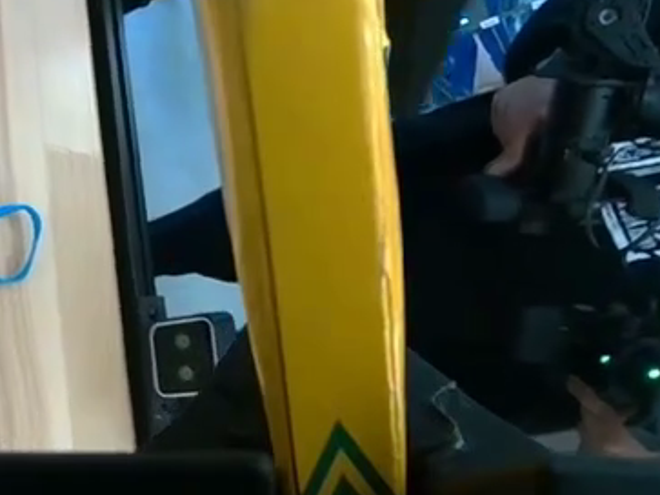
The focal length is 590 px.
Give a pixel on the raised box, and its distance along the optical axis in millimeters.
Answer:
[310,190], 46 millimeters

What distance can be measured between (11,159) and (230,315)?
14.6 centimetres

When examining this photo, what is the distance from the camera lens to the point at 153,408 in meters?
0.34

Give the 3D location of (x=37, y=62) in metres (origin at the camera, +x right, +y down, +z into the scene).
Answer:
(-0.167, -0.106, 0.314)

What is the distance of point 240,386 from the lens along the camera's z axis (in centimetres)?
7.3

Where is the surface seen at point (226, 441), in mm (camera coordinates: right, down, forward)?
(-11, 20, 61)

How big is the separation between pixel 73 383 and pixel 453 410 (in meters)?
0.27

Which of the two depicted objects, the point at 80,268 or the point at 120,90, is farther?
the point at 120,90

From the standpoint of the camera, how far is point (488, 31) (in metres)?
3.70

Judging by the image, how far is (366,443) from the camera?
0.05 metres

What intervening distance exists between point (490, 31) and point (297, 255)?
13.043 ft

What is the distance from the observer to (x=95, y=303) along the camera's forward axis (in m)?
0.32

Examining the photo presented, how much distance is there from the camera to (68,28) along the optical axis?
342 mm

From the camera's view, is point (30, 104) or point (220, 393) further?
point (30, 104)

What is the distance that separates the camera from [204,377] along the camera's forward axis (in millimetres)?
324

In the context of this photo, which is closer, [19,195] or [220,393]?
[220,393]

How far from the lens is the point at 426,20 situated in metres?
0.08

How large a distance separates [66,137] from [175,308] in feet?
0.41
